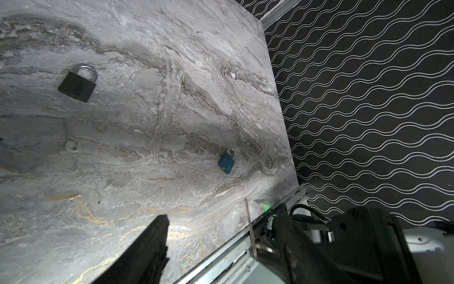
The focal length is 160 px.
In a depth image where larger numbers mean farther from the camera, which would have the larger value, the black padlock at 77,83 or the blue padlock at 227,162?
the blue padlock
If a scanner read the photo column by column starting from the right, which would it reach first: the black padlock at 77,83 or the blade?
the blade
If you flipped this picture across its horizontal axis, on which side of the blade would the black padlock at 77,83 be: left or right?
left
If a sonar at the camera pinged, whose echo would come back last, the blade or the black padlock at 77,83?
the blade
